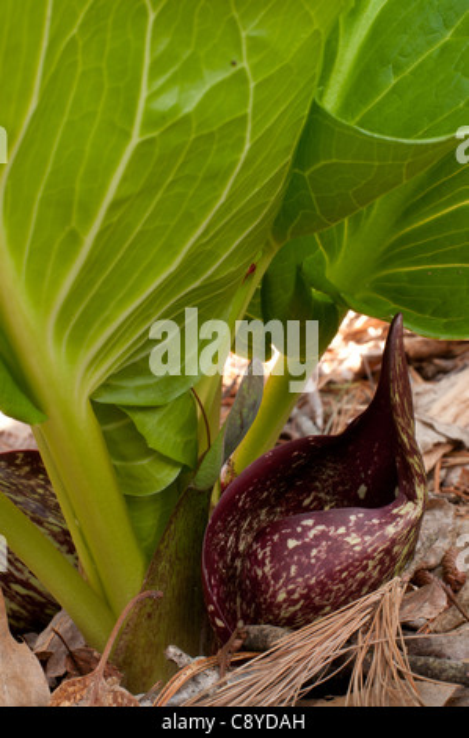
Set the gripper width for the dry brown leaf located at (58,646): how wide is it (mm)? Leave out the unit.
24
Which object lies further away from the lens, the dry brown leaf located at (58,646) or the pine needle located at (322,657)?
dry brown leaf
